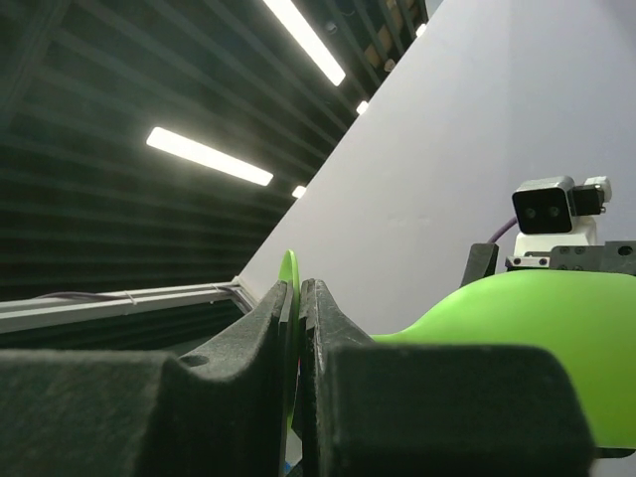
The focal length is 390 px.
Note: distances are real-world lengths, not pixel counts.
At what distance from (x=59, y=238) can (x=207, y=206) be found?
88.8cm

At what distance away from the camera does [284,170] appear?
2948 mm

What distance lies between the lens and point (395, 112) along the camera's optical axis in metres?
0.856

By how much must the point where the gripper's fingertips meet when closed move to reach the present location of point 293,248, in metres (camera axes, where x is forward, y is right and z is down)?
(0.803, -0.053, 0.000)

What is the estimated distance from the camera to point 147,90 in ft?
5.608

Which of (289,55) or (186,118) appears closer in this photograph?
(186,118)

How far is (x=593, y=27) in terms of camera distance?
2.320 ft

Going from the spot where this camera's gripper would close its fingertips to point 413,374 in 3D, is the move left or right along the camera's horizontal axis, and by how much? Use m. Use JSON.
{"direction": "right", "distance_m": 0.016}

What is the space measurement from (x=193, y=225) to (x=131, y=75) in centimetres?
112.1

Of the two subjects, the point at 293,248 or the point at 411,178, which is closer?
the point at 411,178

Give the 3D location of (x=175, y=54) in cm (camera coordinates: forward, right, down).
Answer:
(169.7, -62.8, -82.3)

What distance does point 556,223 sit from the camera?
31.1 centimetres

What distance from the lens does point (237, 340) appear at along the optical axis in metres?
0.084

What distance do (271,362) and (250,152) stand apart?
8.315 feet

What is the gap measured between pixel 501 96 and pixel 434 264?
1.174 feet

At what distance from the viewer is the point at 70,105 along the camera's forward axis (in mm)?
1510

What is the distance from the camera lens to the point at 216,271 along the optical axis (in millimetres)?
3141

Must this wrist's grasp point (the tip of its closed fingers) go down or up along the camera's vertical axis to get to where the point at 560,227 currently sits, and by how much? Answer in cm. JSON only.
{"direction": "up", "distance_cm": 2.9}

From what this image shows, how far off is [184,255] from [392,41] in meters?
2.169

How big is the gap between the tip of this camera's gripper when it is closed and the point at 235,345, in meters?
0.069

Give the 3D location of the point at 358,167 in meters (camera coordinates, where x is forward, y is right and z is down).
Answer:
(0.890, 0.090, -0.170)

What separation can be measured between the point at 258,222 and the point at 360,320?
7.834 feet

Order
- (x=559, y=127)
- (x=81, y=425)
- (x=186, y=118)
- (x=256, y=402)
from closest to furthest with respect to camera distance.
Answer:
(x=81, y=425) < (x=256, y=402) < (x=559, y=127) < (x=186, y=118)

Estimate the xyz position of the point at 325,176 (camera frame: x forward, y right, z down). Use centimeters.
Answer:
(92.5, 1.6, -15.5)

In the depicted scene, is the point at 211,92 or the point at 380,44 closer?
the point at 211,92

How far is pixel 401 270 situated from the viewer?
84.0 centimetres

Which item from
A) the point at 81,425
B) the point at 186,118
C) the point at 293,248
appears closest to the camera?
the point at 81,425
